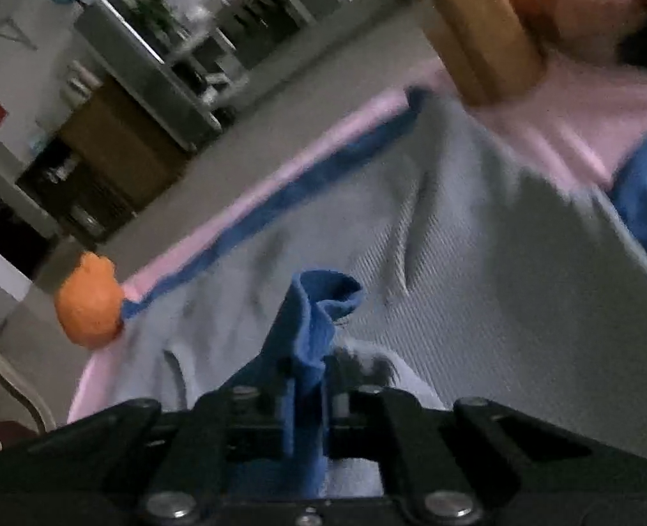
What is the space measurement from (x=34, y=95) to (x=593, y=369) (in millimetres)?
2817

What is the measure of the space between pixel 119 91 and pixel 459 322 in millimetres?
2293

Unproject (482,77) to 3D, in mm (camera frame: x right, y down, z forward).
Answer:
(134, -155, 363)

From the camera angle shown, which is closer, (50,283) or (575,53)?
(575,53)

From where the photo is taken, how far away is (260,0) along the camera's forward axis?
1.98 meters

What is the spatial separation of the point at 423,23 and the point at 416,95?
0.09 metres

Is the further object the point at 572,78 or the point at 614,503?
the point at 572,78

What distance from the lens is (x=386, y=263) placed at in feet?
1.08

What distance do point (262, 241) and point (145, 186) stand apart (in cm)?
203.5

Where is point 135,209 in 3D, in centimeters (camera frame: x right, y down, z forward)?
(-98.6, -27.6, 234.9)

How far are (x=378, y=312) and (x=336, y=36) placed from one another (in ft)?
7.01

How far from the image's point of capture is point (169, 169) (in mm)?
2245

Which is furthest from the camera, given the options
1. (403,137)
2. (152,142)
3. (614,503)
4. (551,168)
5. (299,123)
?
(152,142)

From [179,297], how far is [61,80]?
231.3 centimetres

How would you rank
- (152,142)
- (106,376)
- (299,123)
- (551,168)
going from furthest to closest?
1. (152,142)
2. (299,123)
3. (106,376)
4. (551,168)

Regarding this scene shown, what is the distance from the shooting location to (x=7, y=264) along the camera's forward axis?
3.23 m

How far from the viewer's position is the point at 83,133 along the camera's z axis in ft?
6.74

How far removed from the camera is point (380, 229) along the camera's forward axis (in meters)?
0.35

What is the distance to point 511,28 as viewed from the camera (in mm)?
333

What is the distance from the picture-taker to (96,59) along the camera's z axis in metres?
2.05

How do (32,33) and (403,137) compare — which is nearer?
(403,137)

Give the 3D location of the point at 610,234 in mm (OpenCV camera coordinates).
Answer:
(142, -13, 205)

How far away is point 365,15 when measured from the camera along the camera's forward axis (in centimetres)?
206.4
